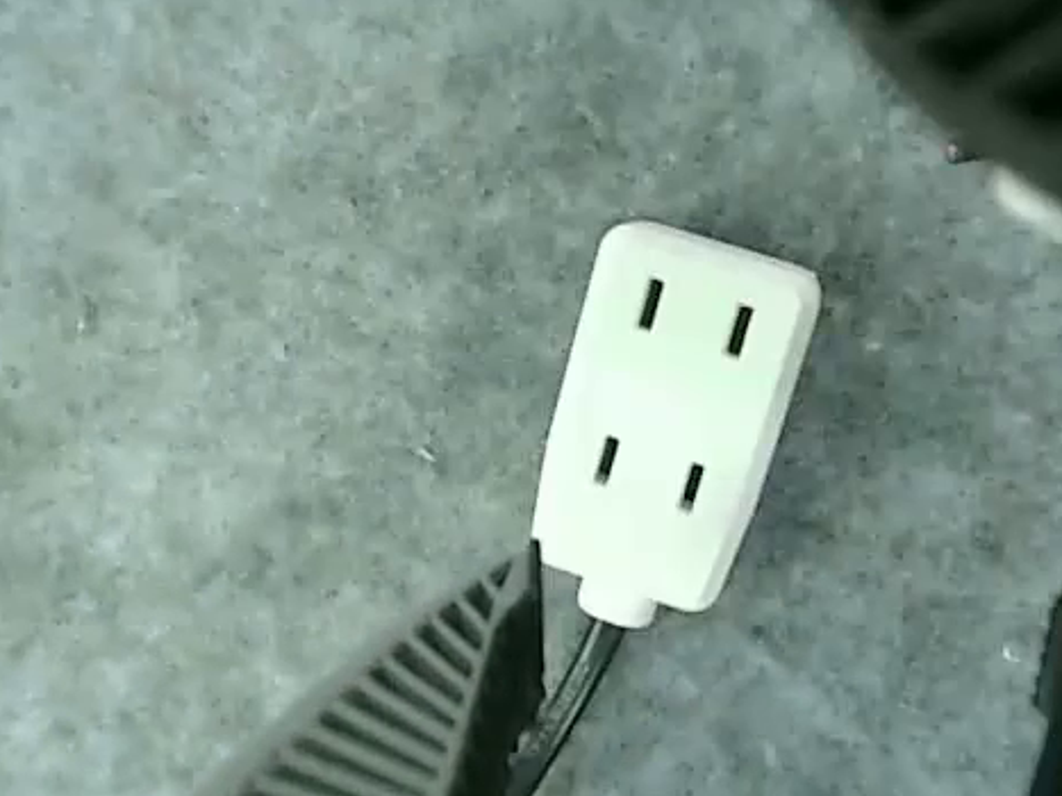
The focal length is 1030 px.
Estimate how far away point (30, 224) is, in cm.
14.6
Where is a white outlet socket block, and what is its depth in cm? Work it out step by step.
Pixel: (694, 328)
Opposite edges: (608, 622), (719, 242)
Apparent size = √((719 - 608)² + (622 - 242)²) = 396 px
Physical size ≈ 5.2 cm
Distance = focal length · physical size / apparent size = 1030 · 5.2 / 396 = 13.5 cm
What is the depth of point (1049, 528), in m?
0.141
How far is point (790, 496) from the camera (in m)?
0.143
